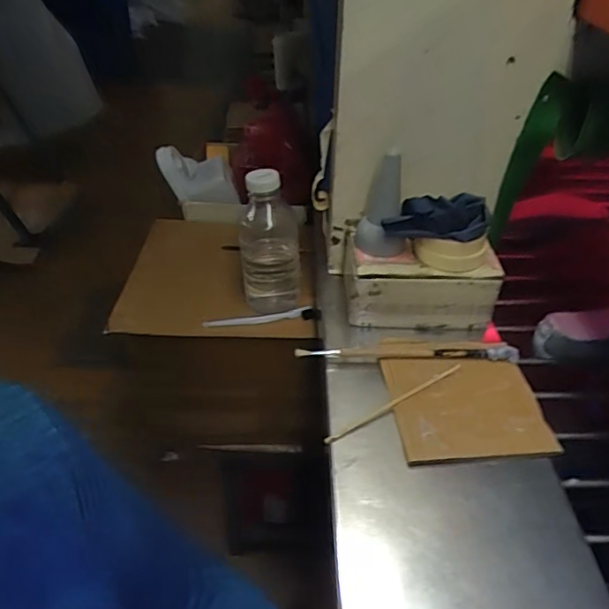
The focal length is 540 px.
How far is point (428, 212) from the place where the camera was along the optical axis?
2.201 feet

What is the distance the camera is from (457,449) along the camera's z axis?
1.910 ft

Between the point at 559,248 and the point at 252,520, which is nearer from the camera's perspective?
the point at 559,248

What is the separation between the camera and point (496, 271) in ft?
2.307

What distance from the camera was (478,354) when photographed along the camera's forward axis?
0.688 metres

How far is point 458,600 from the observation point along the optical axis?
1.525ft

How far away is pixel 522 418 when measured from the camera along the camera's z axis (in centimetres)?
61.2

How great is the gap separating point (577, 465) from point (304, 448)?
53.6 centimetres

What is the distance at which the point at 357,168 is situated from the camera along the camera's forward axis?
0.738 metres

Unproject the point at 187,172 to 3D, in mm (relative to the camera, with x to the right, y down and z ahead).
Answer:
(-239, -270, 1098)

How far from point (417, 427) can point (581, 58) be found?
1.585ft

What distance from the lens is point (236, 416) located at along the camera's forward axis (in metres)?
0.982

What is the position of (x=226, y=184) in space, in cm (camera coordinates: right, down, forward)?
(-15.8, -24.2, 108.7)

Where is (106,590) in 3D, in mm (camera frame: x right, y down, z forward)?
(-89, 129, 243)

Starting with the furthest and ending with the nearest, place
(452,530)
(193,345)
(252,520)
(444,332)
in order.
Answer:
(252,520)
(193,345)
(444,332)
(452,530)

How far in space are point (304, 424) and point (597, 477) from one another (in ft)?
1.696

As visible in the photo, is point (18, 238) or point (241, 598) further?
point (18, 238)

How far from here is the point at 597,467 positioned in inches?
24.64

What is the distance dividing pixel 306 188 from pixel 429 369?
1.746 feet

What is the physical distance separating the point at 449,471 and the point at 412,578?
123mm

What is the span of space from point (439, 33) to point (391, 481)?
0.517 m

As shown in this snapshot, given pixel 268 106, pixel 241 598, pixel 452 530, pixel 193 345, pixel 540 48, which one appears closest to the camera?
pixel 241 598

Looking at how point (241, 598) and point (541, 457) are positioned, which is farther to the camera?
point (541, 457)
